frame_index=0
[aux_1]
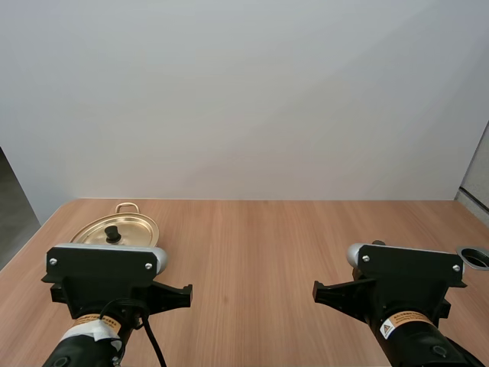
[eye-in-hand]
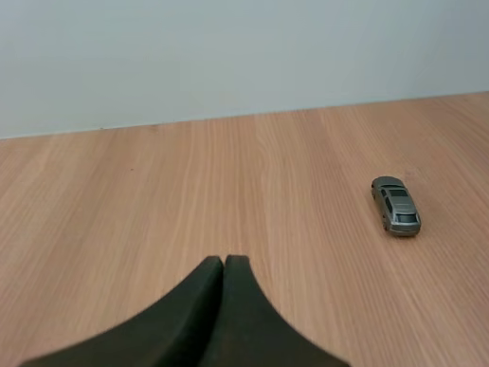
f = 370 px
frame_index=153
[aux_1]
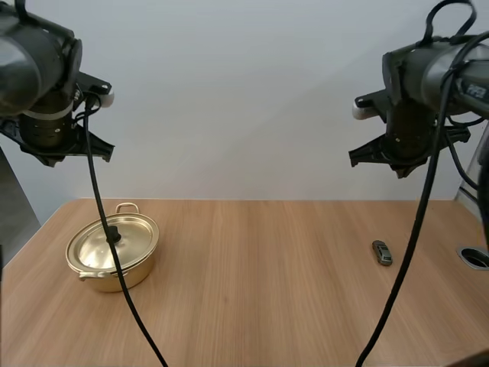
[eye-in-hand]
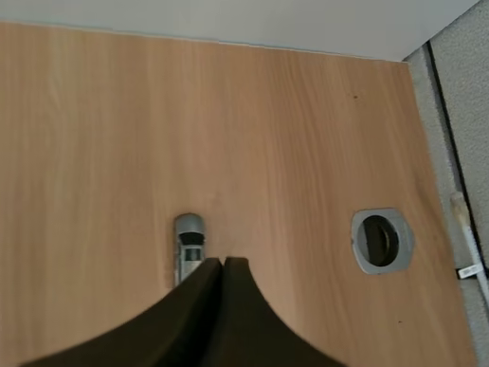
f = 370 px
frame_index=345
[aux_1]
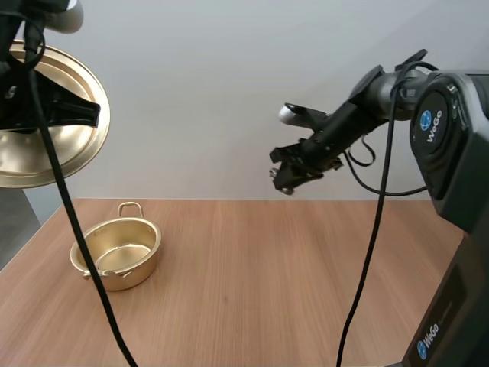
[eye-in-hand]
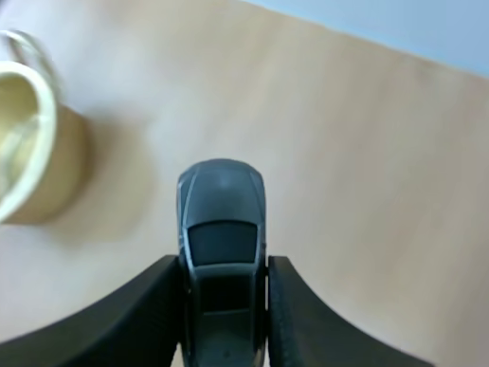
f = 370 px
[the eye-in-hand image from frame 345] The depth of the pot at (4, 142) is 16.6in.
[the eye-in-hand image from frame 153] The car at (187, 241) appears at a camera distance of 12.3in.
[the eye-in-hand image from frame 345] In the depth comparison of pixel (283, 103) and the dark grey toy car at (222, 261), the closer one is the dark grey toy car at (222, 261).
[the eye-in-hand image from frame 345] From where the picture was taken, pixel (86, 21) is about 17.6in away.
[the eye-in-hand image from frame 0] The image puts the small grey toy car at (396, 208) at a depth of 11.2in.
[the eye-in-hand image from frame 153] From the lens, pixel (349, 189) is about 15.6in away.
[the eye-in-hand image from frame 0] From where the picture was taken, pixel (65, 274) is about 11.6in away.
